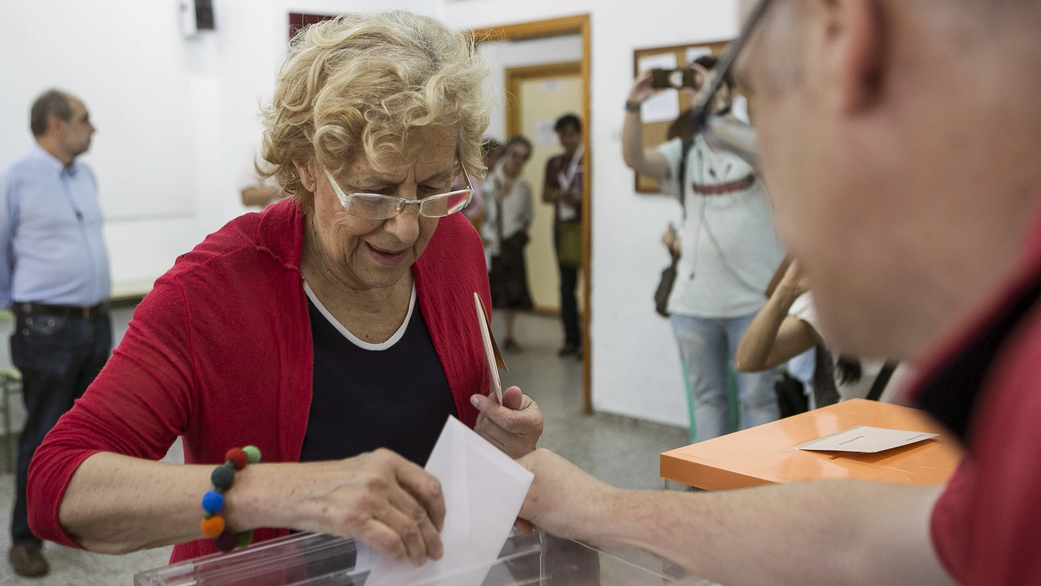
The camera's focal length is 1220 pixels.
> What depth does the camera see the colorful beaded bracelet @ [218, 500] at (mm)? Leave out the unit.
1223
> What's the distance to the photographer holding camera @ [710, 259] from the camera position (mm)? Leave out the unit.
3191
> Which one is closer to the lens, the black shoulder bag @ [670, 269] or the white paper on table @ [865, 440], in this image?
white paper on table
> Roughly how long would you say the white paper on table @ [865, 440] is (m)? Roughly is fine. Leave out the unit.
0.18
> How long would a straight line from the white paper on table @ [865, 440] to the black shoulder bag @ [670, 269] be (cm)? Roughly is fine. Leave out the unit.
183
